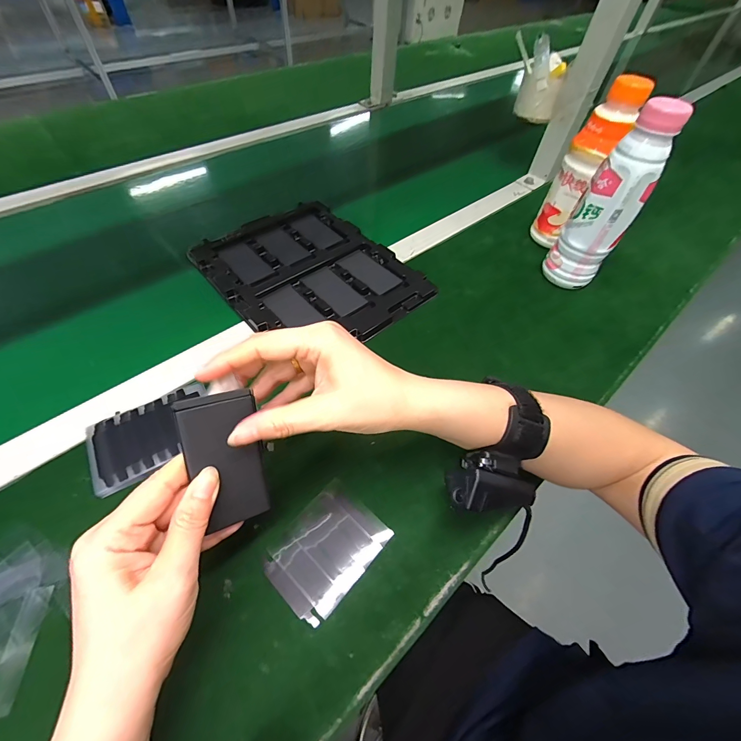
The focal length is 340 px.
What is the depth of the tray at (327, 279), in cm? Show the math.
Opposite edges: (189, 251), (436, 292)
True span ≈ 33.4 cm
Span in pixels = sqrt((436 - 189)^2 + (292 - 251)^2) = 250 px
Depth = focal length * true span / span in pixels = 340 * 33.4 / 250 = 45.4 cm
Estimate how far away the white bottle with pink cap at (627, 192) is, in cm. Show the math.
Opposite edges: (676, 99), (557, 286)
True span ≈ 27.0 cm
Span in pixels = sqrt((676 - 557)^2 + (286 - 99)^2) = 222 px
Depth = focal length * true span / span in pixels = 340 * 27.0 / 222 = 41.4 cm
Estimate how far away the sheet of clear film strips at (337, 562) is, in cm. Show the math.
Opposite edges: (365, 506), (286, 603)
True span ≈ 10.0 cm
Span in pixels = sqrt((365 - 286)^2 + (603 - 506)^2) = 125 px
Depth = focal length * true span / span in pixels = 340 * 10.0 / 125 = 27.2 cm
